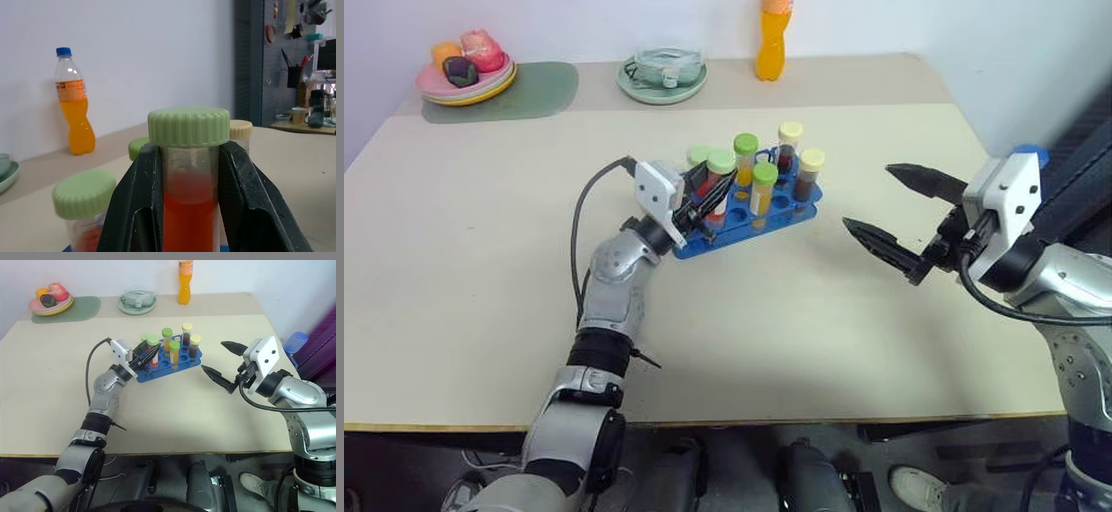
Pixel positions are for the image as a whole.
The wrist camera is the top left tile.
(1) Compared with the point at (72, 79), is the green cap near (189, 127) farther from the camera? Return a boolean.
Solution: false
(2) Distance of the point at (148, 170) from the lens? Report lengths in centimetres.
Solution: 7.1 cm
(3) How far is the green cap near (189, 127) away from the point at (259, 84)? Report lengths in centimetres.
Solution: 107.6 cm
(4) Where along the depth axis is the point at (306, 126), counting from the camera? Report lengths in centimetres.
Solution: 106.5 cm
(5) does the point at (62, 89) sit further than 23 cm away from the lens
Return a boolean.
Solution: true
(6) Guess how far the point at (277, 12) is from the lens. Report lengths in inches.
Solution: 40.3 in
